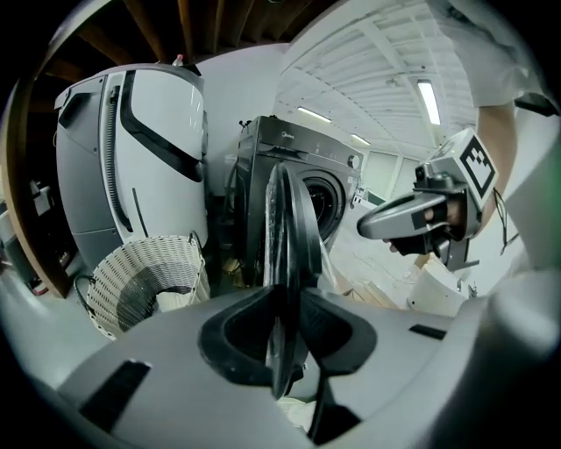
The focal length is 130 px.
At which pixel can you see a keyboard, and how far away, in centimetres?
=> I don't see any keyboard in this image.
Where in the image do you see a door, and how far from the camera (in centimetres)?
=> (323,203), 69.6 centimetres
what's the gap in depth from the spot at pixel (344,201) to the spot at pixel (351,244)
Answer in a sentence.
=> I'd say 145.1 centimetres.
